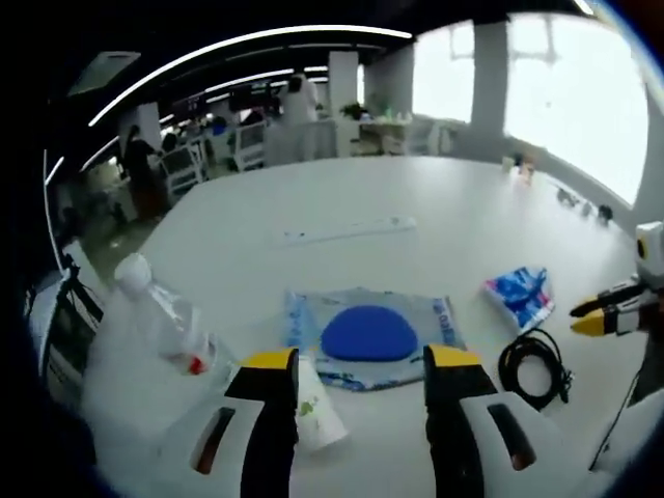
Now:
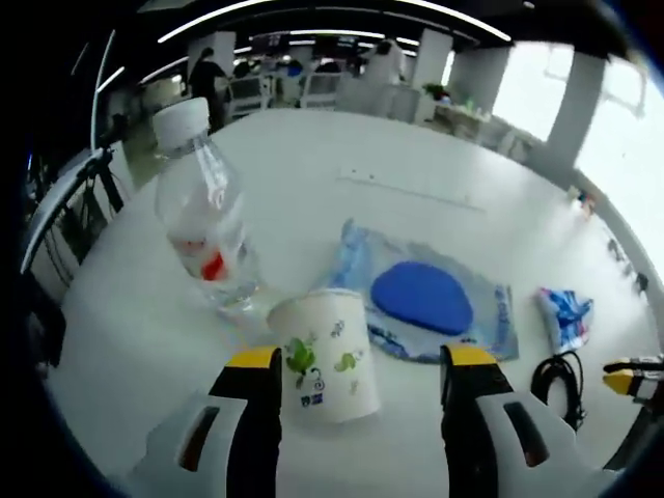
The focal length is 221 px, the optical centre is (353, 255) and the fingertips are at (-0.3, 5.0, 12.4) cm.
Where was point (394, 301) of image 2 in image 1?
[342, 347]
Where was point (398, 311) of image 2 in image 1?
[348, 355]
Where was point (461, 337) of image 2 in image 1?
[408, 359]
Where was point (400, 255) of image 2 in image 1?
[339, 306]
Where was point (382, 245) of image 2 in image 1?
[320, 302]
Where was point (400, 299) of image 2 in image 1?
[347, 344]
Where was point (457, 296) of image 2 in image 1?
[396, 324]
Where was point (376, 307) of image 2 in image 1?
[328, 357]
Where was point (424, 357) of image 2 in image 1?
[379, 385]
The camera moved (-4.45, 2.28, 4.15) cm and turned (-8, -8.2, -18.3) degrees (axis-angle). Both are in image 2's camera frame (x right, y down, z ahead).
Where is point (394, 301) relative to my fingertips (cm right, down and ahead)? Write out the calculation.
Match in image 1: (342, 347)
Lens distortion: too large to triangulate
Depth ~ 20.3 cm
Right of the camera ~ 3.9 cm
Down from the camera ~ 4.3 cm
Offset = (right, down, depth) - fingertips = (3.9, 4.3, 20.3) - (-0.3, 5.0, 12.4) = (4.2, -0.7, 7.9) cm
Is that point where the fingertips would close? no
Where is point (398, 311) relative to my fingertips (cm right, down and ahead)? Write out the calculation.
Match in image 1: (348, 355)
Lens distortion: too large to triangulate
Depth ~ 19.7 cm
Right of the camera ~ 4.2 cm
Down from the camera ~ 5.2 cm
Offset = (right, down, depth) - fingertips = (4.2, 5.2, 19.7) - (-0.3, 5.0, 12.4) = (4.5, 0.2, 7.3) cm
Is that point where the fingertips would close? no
